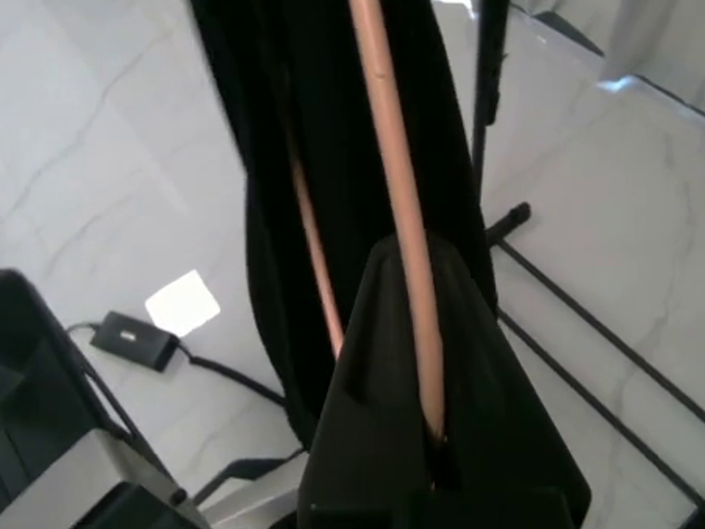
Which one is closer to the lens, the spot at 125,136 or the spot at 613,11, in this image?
the spot at 613,11
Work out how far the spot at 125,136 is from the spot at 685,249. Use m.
1.68 m
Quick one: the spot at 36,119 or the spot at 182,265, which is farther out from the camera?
the spot at 36,119
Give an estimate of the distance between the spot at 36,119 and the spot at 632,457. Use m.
2.06 m
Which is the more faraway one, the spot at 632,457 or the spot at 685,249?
the spot at 685,249
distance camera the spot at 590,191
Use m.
1.33 m
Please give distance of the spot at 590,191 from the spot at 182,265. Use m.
1.12 m
